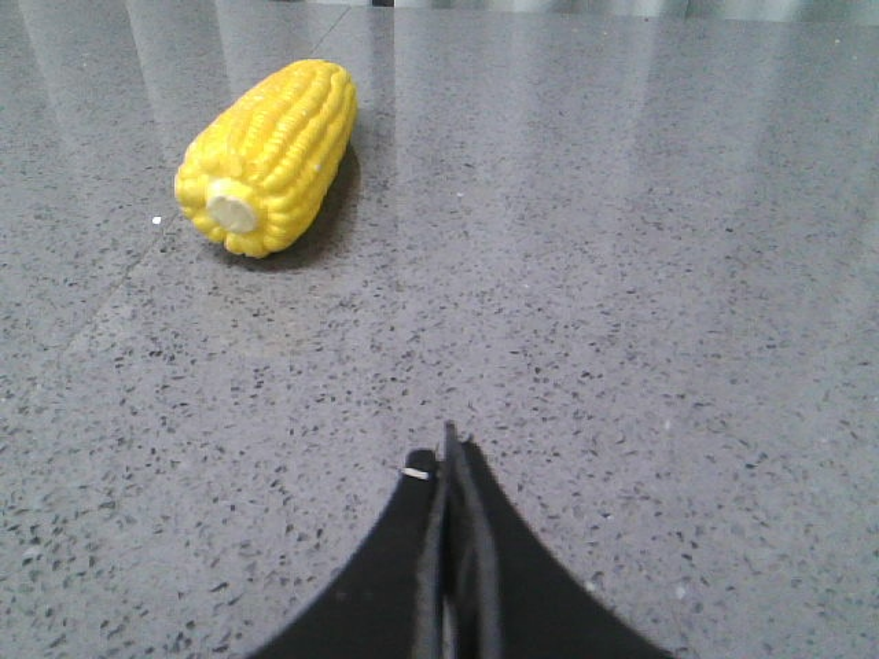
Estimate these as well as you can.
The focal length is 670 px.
> fingers to the corn how far
In inches, please.
about 6.5in
